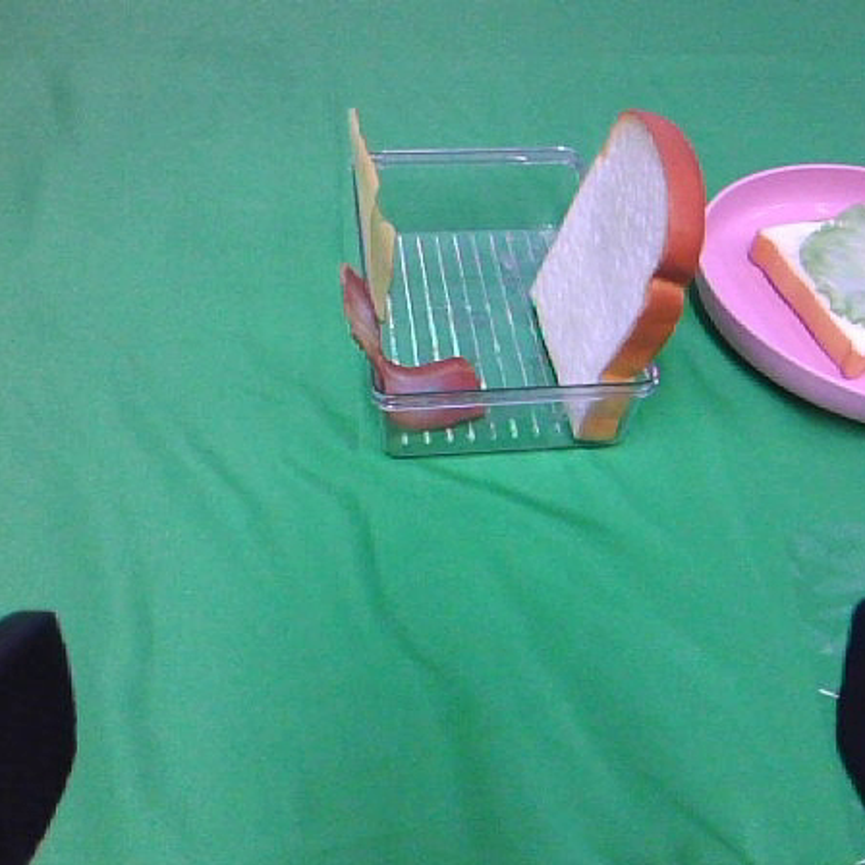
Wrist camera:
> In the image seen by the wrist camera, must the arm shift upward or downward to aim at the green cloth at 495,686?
down
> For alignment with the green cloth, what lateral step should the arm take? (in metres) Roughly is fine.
right by 0.02
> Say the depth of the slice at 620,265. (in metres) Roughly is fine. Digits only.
0.43
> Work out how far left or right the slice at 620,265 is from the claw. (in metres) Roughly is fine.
right by 0.08
